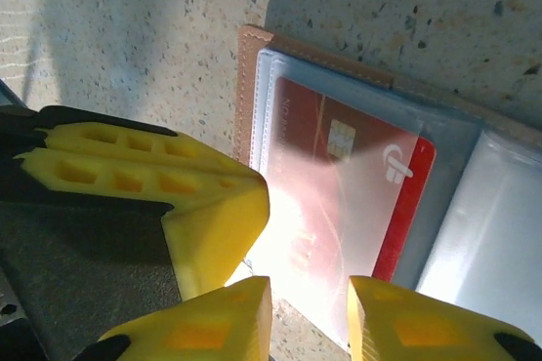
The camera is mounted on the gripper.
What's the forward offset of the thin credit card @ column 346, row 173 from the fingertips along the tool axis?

around 3.0 cm

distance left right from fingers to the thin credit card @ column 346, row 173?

right: 1.1 cm

